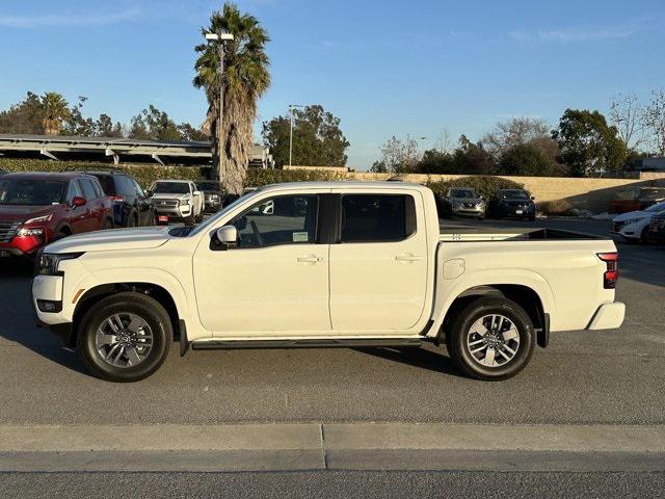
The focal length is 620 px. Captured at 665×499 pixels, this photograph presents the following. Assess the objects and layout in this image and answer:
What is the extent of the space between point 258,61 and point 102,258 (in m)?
30.1

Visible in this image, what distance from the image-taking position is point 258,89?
33.9m

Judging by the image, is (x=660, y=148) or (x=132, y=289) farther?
(x=660, y=148)

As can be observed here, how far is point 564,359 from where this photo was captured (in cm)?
660

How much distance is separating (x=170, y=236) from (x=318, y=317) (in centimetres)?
161

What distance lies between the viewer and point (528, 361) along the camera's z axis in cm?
584

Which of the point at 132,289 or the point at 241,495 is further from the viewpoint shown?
the point at 132,289

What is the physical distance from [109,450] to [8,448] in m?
0.70

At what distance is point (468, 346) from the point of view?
5770 millimetres

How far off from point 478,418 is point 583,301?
1.68 m

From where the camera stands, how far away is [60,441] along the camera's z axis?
4480mm

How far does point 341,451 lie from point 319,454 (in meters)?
0.16

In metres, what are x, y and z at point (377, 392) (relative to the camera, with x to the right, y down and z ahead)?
(0.41, 1.28, 5.53)

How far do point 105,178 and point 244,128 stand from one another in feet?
66.8

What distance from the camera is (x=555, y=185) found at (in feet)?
135

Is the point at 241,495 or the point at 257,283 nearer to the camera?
the point at 241,495

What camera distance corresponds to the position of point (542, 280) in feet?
18.9

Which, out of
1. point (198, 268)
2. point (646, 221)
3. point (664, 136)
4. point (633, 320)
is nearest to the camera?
point (198, 268)

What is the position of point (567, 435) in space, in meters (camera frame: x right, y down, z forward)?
(1.79, 1.41, 4.69)

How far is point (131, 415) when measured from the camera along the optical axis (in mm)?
4953

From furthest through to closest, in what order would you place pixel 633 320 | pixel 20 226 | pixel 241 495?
pixel 20 226, pixel 633 320, pixel 241 495

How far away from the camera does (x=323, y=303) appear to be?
222 inches

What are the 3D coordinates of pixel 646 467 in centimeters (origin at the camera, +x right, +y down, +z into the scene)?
(213, 147, 418)
